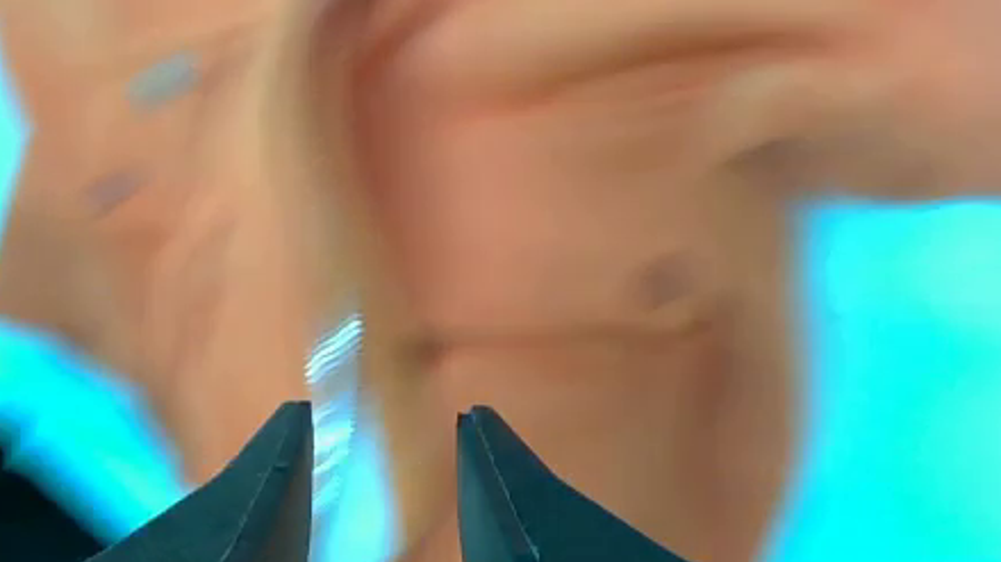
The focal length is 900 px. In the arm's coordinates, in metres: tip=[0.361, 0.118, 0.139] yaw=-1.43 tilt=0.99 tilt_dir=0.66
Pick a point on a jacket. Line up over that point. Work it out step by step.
Jacket: at (567, 78)
Going straight down, the gripper lands at: (681, 349)
Error right in the image ≈ -0.030 m
Error up in the image ≈ 0.079 m
Image right, in the arm's axes = (cos(yaw), sin(yaw)) = (cos(-1.43), sin(-1.43)) = (0.140, -0.990)
Image up, in the arm's axes = (-sin(yaw), cos(yaw)) = (0.990, 0.140)
Move = error right · image right + error up · image up = -0.030 · (0.140, -0.990) + 0.079 · (0.990, 0.140) = (0.074, 0.041) m
Target = tip + move = (0.361, 0.118) + (0.074, 0.041) = (0.435, 0.159) m
Distance to move = √(0.074² + 0.041²) = 0.085 m
Lined up already (within 0.02 m)? 0.085 ≥ 0.02, so no
